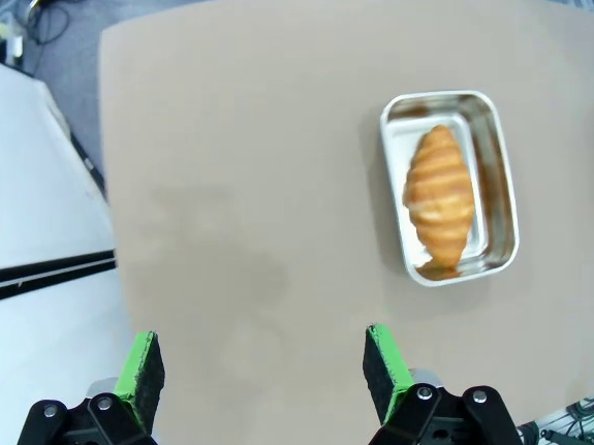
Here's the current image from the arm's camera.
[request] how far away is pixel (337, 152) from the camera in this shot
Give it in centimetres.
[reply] Approx. 39.5 centimeters
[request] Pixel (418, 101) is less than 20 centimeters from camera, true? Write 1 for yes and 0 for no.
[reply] 0
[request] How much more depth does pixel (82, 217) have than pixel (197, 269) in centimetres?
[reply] Approx. 73.7 centimeters
